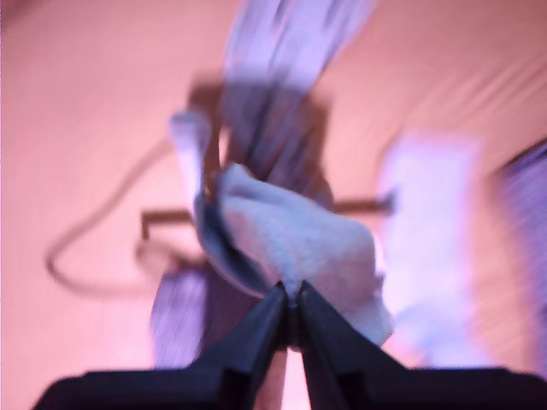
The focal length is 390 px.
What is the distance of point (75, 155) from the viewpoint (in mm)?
318

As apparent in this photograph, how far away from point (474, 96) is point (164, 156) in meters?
0.281

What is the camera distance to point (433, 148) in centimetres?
34.5

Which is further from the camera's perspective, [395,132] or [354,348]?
[395,132]

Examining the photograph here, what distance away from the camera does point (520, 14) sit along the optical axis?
365 millimetres

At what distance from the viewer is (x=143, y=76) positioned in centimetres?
33.0

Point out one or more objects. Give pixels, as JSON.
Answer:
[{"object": "pale white sock", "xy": [291, 248]}]

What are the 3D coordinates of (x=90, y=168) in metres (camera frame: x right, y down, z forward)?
(-0.155, -0.034, 0.318)

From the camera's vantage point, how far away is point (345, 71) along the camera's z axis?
34.6 centimetres

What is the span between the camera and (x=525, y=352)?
331 mm

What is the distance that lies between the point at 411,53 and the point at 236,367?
1.145ft

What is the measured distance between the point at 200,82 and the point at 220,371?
31.2 cm

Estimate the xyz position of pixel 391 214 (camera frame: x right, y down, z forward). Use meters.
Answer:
(0.096, 0.004, 0.332)

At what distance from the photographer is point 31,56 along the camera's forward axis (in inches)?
12.72

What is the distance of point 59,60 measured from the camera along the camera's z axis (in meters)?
0.325

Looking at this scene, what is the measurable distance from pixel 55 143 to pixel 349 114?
0.248 metres

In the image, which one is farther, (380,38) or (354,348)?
(380,38)

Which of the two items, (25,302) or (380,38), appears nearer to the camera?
(25,302)
